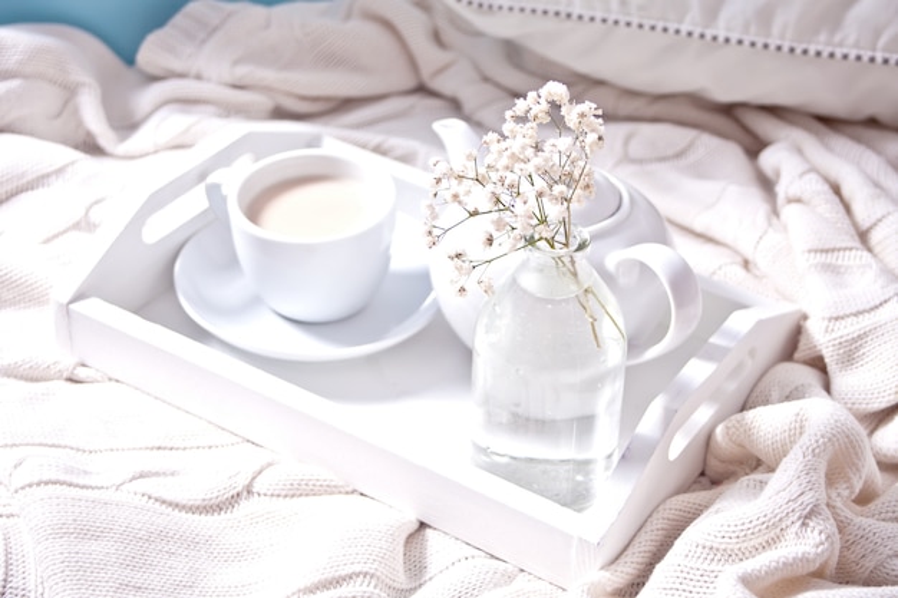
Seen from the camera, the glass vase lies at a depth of 3.5 feet.
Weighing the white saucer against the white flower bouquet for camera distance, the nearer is the white flower bouquet.
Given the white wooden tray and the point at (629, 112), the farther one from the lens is the point at (629, 112).
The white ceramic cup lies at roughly 4.0 feet from the camera.
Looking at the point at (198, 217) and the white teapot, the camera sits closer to the white teapot.
